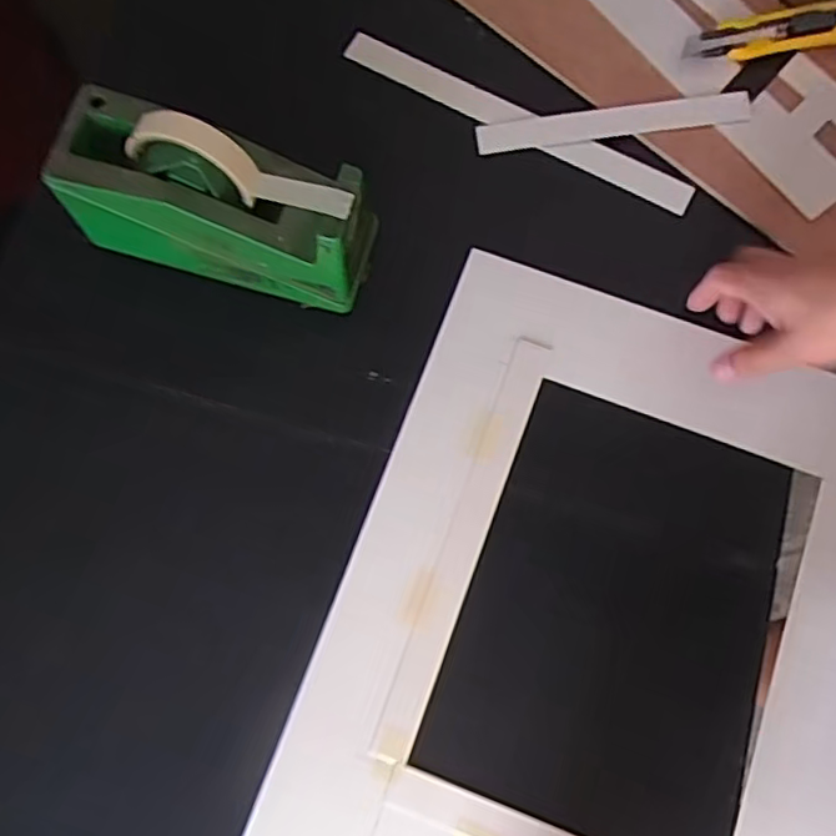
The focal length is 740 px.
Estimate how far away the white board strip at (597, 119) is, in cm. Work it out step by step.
Edges: (477, 141), (750, 105)
Physical size ≈ 21.7 cm
Size in pixels = √((750 - 477)² + (141 - 105)²) = 275 px
Distance = focal length · physical size / size in pixels = 740 · 21.7 / 275 = 58.4 cm
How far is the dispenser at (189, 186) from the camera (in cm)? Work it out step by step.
Edges: (51, 150), (372, 250)
Physical size ≈ 22.8 cm
Size in pixels = √((372 - 51)² + (250 - 150)²) = 336 px
Distance = focal length · physical size / size in pixels = 740 · 22.8 / 336 = 50.2 cm
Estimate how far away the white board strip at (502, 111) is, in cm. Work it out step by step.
Edges: (349, 42), (689, 202)
Physical size ≈ 29.7 cm
Size in pixels = √((689 - 349)² + (202 - 42)²) = 376 px
Distance = focal length · physical size / size in pixels = 740 · 29.7 / 376 = 58.5 cm
